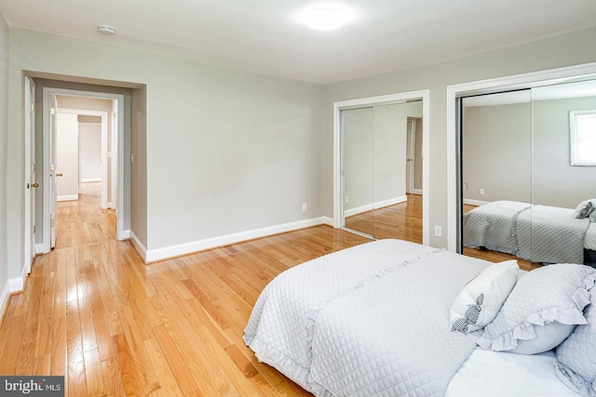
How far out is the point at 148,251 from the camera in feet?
11.8

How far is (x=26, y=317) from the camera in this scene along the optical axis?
2420mm

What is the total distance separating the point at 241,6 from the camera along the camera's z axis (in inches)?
91.3

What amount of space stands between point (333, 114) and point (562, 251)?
3408 millimetres

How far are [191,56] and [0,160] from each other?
2074mm

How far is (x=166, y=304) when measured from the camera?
105 inches

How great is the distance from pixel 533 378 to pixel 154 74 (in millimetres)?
3954

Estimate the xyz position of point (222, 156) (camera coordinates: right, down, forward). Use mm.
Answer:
(-1002, -553, 4098)

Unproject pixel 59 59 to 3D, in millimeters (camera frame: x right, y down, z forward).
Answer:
(-2269, -1327, 2949)

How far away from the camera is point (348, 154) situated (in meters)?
5.12

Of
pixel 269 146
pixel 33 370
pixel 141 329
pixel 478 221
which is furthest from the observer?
pixel 269 146

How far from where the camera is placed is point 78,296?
2783 mm

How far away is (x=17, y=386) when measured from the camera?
5.60ft

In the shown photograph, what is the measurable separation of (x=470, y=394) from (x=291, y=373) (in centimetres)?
89

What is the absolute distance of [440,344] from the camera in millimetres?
1286

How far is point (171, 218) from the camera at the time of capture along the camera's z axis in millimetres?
3744

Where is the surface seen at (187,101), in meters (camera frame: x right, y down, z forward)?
(-1.33, -1.16, 3.73)

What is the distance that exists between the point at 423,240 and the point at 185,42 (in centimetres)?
357

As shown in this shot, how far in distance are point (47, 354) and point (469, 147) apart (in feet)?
13.9

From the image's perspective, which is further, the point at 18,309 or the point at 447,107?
the point at 447,107

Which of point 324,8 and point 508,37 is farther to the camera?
point 508,37

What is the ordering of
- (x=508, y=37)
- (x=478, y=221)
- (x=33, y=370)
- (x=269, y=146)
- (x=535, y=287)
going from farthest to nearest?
(x=269, y=146), (x=478, y=221), (x=508, y=37), (x=33, y=370), (x=535, y=287)

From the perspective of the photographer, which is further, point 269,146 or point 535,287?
point 269,146
